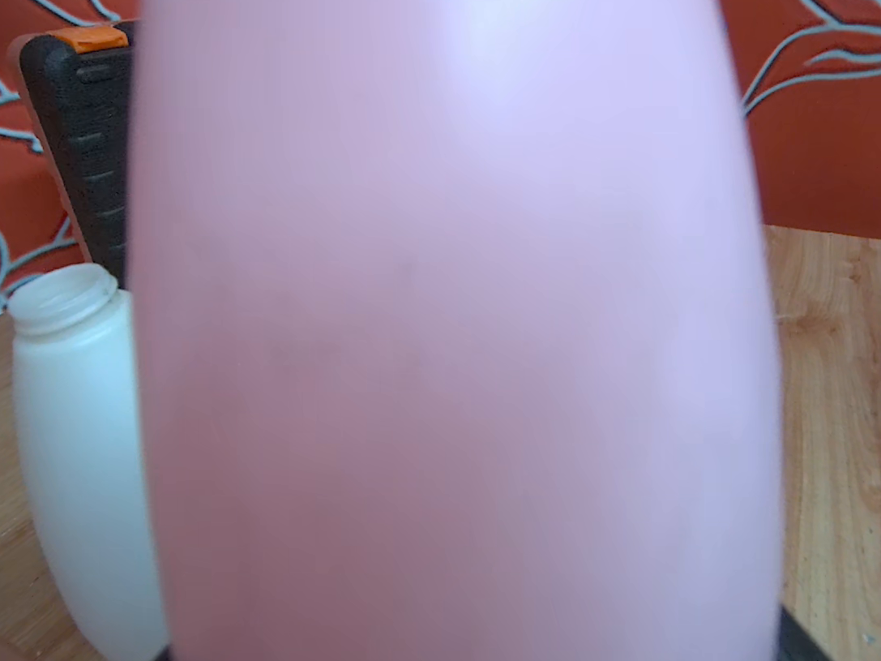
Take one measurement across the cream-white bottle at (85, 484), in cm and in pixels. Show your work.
Real span ≈ 12.7 cm
Edges: (62, 268), (105, 657)
Apparent span = √((105 - 62)² + (657 - 268)²) = 391 px
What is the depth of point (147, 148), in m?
0.057
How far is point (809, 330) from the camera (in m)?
0.369
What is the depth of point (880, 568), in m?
0.226
